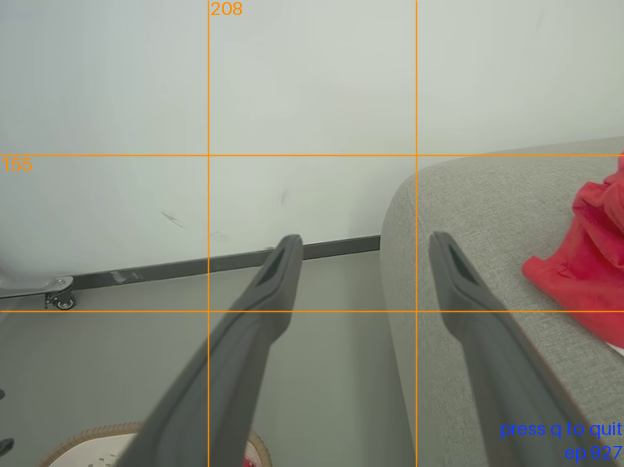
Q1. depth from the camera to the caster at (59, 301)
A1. Around 32 inches.

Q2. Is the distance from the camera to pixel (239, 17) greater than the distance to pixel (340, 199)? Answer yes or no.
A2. No.

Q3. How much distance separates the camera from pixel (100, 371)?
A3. Around 26 inches.

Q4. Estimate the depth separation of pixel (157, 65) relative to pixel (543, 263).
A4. Around 14 inches.

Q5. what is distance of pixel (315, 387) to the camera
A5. Around 22 inches.

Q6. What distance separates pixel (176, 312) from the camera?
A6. Around 30 inches.

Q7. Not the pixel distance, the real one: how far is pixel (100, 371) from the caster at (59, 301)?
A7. Around 10 inches.

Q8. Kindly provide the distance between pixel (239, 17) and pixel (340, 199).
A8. Around 15 inches.

